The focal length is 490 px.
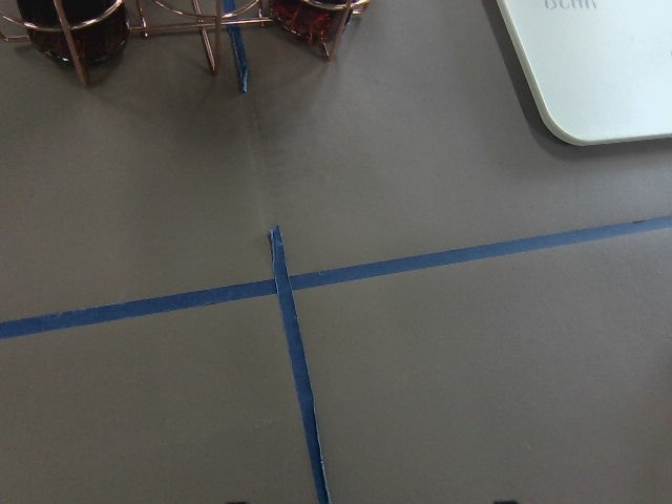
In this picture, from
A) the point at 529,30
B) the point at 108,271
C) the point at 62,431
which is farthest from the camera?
the point at 529,30

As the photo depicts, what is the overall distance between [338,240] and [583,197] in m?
0.212

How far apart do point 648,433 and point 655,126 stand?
0.883 ft

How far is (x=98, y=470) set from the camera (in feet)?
0.866

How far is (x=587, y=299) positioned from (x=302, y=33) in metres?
0.294

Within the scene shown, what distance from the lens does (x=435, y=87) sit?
0.399m

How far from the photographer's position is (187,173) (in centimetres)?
32.8

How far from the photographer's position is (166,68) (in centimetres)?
34.8

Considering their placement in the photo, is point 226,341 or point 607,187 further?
point 607,187

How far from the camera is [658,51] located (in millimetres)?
474

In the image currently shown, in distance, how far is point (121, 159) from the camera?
32.1 centimetres

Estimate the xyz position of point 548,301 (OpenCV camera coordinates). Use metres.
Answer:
(0.156, 0.035, 0.360)

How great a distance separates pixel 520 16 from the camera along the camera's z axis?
44.3cm

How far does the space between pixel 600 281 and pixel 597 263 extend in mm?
16

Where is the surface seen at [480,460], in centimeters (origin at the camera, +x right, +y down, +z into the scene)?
(9.2, 13.2, 31.3)

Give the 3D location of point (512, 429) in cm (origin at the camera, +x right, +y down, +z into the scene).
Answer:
(11.7, 11.6, 32.4)

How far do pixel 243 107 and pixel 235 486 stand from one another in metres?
0.250

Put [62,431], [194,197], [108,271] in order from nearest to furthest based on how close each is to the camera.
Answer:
[62,431], [108,271], [194,197]

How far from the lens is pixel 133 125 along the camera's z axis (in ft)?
1.082

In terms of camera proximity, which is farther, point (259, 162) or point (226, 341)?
point (259, 162)

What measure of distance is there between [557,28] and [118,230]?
41.7 cm

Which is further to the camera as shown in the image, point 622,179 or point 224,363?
point 622,179

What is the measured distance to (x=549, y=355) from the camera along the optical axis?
347 mm
